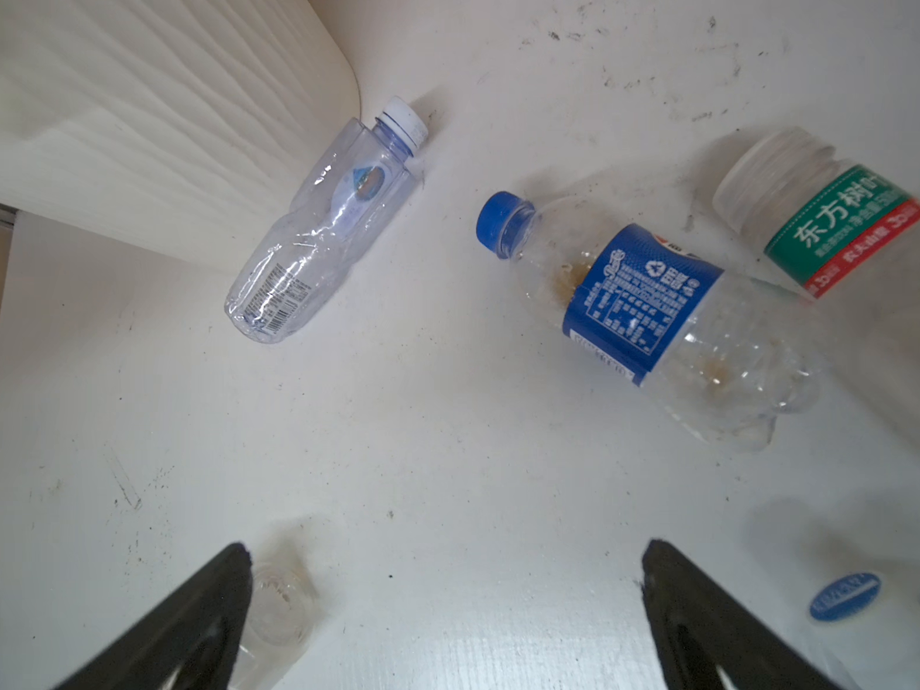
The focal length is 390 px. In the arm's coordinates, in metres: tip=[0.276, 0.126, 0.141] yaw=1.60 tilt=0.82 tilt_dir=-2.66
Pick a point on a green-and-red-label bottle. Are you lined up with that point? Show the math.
Green-and-red-label bottle: pixel (827, 224)
Spot straight below the gripper: (550, 507)
Gap right in the image ≈ 0.117 m
Gap up in the image ≈ 0.105 m
Image right, in the arm's axes = (cos(yaw), sin(yaw)) = (cos(1.60), sin(1.60)) = (-0.029, 1.000)
Image up, in the arm's axes = (-sin(yaw), cos(yaw)) = (-1.000, -0.029)
Move = gap right × image right + gap up × image up = 0.117 × (-0.029, 1.000) + 0.105 × (-1.000, -0.029) = (-0.108, 0.114) m
New position = tip + move = (0.276, 0.126) + (-0.108, 0.114) = (0.168, 0.240) m
Length of the move = √((-0.108)² + 0.114²) = 0.157 m
Lined up (within 0.02 m)? 0.157 ≥ 0.02, so no
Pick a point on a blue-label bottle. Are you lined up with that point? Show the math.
Blue-label bottle: pixel (645, 305)
Spot straight below the gripper: (550, 507)
Gap right in the image ≈ 0.053 m
Gap up in the image ≈ 0.079 m
Image right, in the arm's axes = (cos(yaw), sin(yaw)) = (cos(1.60), sin(1.60)) = (-0.029, 1.000)
Image up, in the arm's axes = (-sin(yaw), cos(yaw)) = (-1.000, -0.029)
Move = gap right × image right + gap up × image up = 0.053 × (-0.029, 1.000) + 0.079 × (-1.000, -0.029) = (-0.081, 0.051) m
New position = tip + move = (0.276, 0.126) + (-0.081, 0.051) = (0.195, 0.177) m
Length of the move = √((-0.081)² + 0.051²) = 0.096 m
Lined up (within 0.02 m)? 0.096 ≥ 0.02, so no
